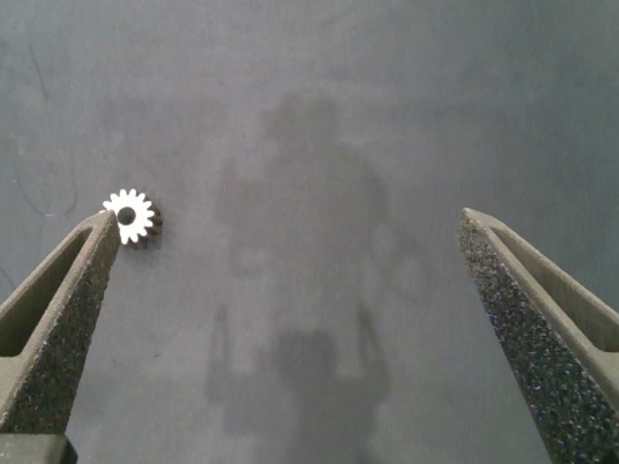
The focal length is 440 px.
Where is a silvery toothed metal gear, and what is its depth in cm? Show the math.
Location: (138, 215)
Opposite edges: (123, 190), (147, 241)
Span in the image = sqrt((147 - 123)^2 + (241 - 190)^2) = 56 px
True span: about 4.3 cm
Depth = focal length * true span / span in the image = 440 * 4.3 / 56 = 33.8 cm
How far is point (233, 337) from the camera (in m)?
0.331
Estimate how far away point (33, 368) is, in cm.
7.5
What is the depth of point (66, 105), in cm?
37.6
